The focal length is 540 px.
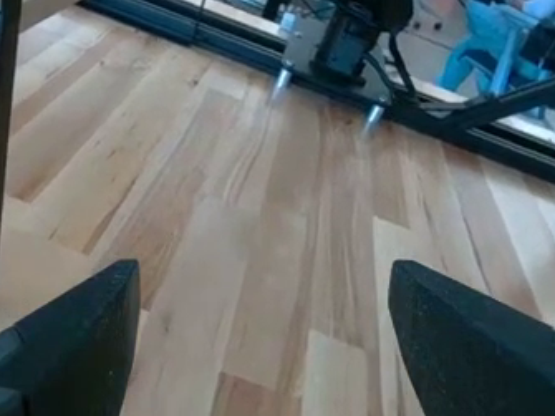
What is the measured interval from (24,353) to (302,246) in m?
0.32

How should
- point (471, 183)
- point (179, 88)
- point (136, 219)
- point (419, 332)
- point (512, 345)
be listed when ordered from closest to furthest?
point (512, 345), point (419, 332), point (136, 219), point (179, 88), point (471, 183)

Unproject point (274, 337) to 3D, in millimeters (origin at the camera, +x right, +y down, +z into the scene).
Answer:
(-3, 72, 302)

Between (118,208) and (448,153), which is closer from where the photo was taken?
(118,208)

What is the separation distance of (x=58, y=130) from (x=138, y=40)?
0.21 meters

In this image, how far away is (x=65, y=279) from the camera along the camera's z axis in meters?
0.28

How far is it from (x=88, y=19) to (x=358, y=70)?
296 mm

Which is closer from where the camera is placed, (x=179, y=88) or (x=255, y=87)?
(x=179, y=88)

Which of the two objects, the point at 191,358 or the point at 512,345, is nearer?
the point at 512,345

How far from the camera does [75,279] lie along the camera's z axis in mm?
280

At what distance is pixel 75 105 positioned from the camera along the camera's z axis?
1.341 ft

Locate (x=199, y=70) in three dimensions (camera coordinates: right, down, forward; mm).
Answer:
(-81, -141, 541)

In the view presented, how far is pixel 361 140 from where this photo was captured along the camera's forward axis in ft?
1.79

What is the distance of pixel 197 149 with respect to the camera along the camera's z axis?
42.4 centimetres

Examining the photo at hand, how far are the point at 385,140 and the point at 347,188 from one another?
130 mm

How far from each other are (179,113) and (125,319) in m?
0.39

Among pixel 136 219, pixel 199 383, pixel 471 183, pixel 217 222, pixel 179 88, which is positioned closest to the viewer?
pixel 199 383

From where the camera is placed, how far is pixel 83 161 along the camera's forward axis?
35.9cm

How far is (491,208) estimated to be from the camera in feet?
1.74

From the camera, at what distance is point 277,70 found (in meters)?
0.59

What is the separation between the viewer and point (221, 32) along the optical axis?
1.953 feet

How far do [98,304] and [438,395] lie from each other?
0.187 ft

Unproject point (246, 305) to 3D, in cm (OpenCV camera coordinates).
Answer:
(-1.9, 5.6, 31.2)
